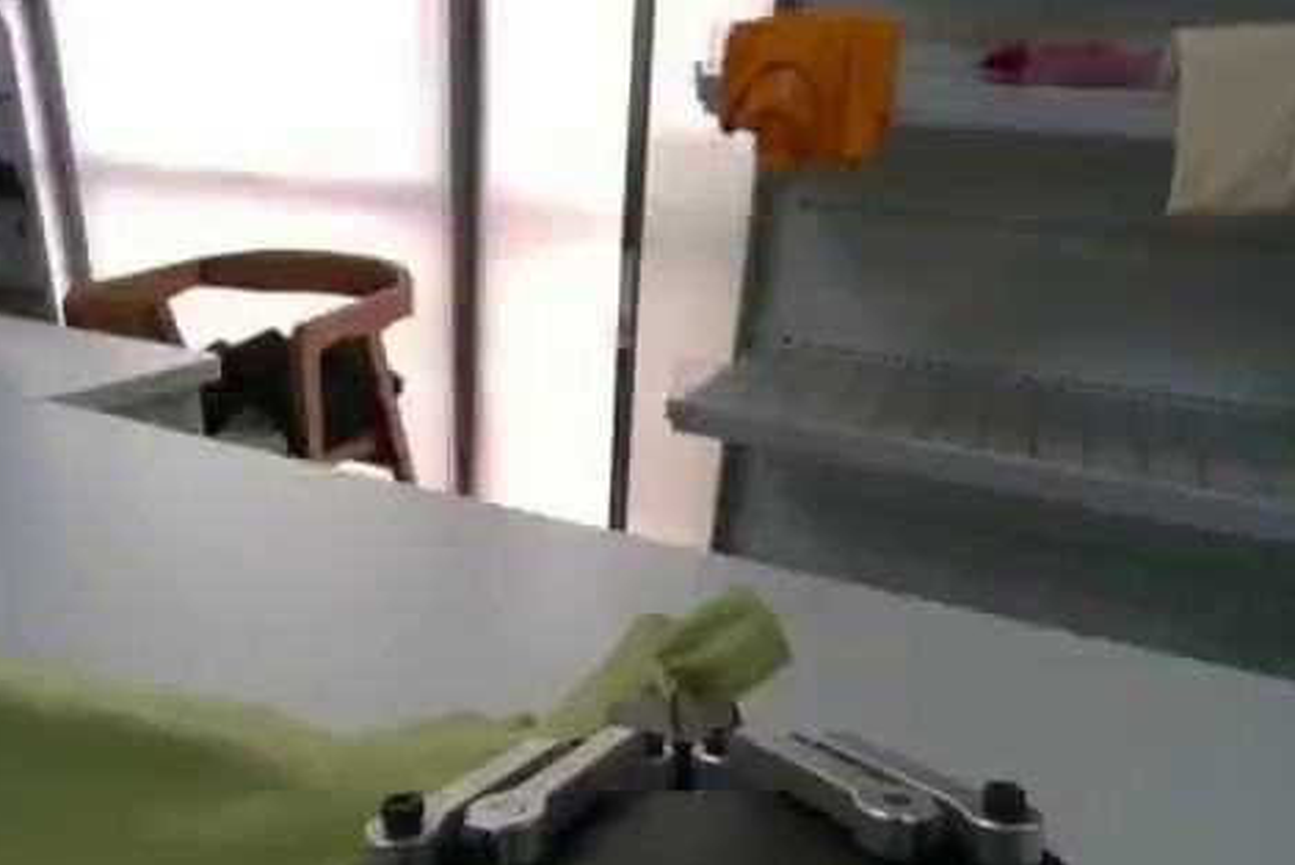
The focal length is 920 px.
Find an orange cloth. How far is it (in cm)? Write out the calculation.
Location: (810, 62)
Endpoints: (722, 89), (893, 89)
Span in pixels = 893 - 722 = 171 px
Physical span ~ 17.8 cm
Depth = focal length * physical span / span in pixels = 920 * 17.8 / 171 = 95.8 cm
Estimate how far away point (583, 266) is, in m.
1.75
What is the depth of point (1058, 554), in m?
1.32
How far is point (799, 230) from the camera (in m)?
1.35
